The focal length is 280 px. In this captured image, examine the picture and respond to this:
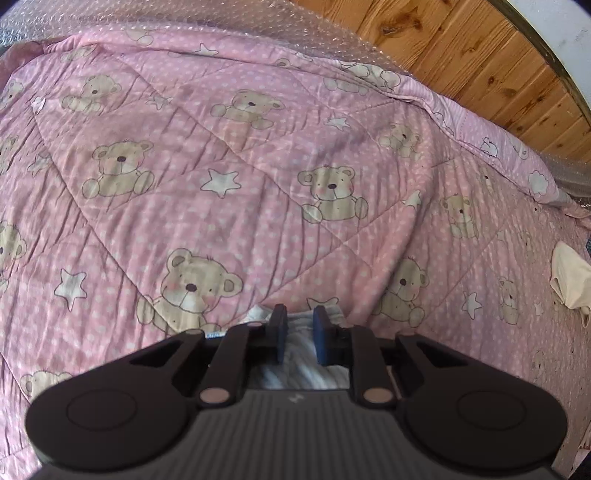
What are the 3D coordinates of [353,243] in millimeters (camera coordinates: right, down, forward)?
(44, -6, 213)

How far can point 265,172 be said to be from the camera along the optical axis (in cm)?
21.1

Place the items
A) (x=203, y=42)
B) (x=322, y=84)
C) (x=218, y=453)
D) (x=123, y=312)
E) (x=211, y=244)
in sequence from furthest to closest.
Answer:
(x=322, y=84)
(x=203, y=42)
(x=211, y=244)
(x=123, y=312)
(x=218, y=453)

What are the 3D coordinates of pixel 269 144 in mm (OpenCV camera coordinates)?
(-24, -92, 223)

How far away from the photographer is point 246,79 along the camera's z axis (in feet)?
0.800

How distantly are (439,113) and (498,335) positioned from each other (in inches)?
11.54

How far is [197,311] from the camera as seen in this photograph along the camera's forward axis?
15.9 centimetres

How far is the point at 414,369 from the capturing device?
0.073 metres

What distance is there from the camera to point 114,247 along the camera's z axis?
156 mm

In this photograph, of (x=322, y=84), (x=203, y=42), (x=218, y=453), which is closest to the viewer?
(x=218, y=453)

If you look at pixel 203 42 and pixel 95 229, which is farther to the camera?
pixel 203 42

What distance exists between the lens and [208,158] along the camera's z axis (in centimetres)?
20.2

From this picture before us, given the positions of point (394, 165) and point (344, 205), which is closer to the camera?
point (344, 205)

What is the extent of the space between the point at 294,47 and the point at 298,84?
0.049 metres

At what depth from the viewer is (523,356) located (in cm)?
22.9

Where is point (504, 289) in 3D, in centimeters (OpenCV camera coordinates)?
(24.1, 4.5, 25.4)

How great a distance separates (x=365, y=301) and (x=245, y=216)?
0.105m

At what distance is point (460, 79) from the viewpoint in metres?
0.292

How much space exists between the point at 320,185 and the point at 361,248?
6.2cm

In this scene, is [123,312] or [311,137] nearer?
[123,312]

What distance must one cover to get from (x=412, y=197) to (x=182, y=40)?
11.67 inches

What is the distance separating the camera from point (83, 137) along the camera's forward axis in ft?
0.569

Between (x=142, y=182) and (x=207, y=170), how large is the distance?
2.05 inches
